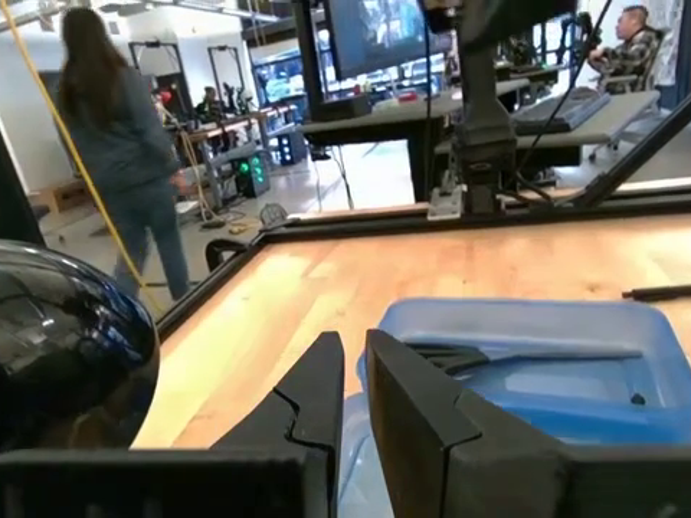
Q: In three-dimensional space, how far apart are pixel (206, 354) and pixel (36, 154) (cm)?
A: 516.4 centimeters
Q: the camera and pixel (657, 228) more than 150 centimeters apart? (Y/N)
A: N
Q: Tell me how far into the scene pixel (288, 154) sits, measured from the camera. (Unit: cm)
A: 512.3 centimeters
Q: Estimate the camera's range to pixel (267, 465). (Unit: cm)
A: 3.5 centimeters
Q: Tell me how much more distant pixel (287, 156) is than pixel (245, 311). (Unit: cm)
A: 454.8 centimeters
